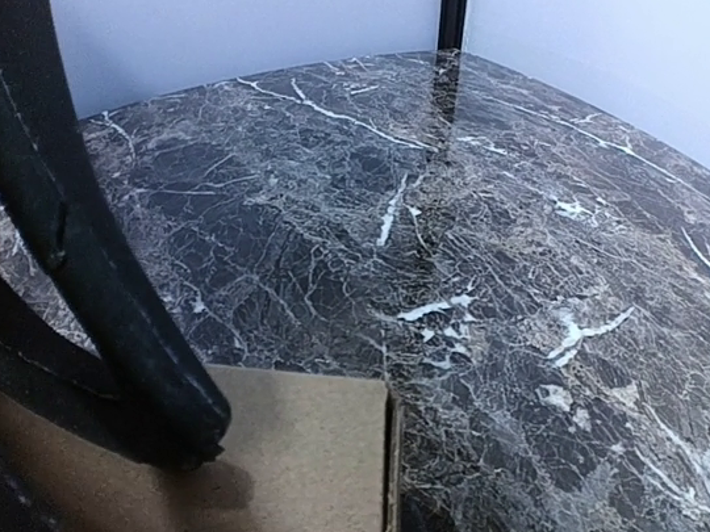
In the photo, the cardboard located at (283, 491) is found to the left of the gripper.
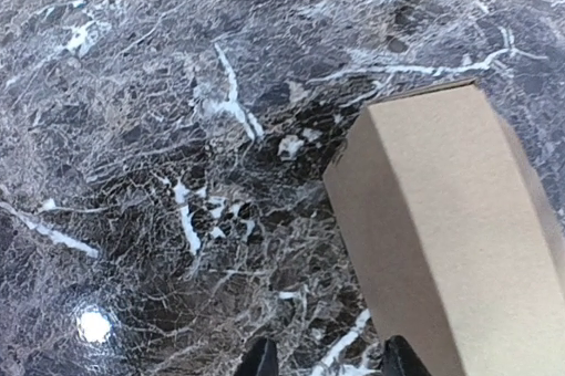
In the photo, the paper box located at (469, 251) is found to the right of the gripper.
